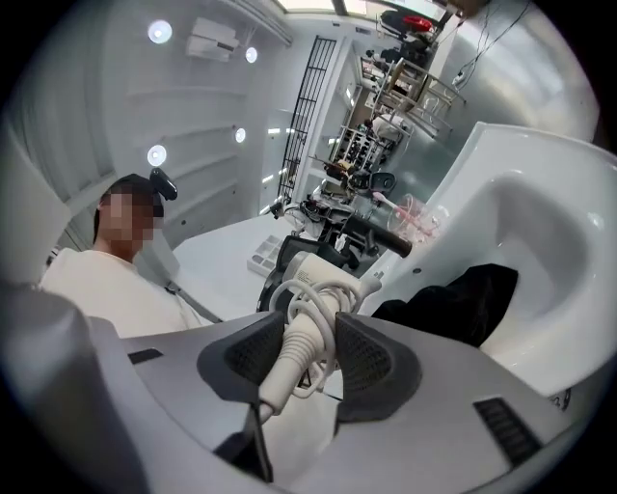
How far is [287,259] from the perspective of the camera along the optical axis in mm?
1383

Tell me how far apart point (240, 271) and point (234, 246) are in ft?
2.308

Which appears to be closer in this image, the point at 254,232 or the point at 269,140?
the point at 254,232

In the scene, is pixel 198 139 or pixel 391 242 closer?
pixel 391 242

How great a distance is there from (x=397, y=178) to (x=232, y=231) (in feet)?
12.062

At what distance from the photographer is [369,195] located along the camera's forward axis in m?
2.300

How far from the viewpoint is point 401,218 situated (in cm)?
30.0

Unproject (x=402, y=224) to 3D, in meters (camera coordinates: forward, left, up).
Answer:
(0.264, -0.183, 0.034)

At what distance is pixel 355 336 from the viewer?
8.1 centimetres

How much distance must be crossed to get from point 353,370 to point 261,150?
6.273 meters

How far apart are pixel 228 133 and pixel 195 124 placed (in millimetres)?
1262

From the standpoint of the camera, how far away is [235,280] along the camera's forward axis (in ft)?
7.985

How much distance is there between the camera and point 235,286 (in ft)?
7.725

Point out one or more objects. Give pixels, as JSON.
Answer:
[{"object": "bag", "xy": [463, 299]}]

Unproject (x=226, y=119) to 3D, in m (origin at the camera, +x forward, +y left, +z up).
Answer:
(3.332, 2.623, 3.769)

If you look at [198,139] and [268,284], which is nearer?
[268,284]

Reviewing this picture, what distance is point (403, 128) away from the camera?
2069 millimetres

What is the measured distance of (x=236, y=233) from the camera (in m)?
3.337
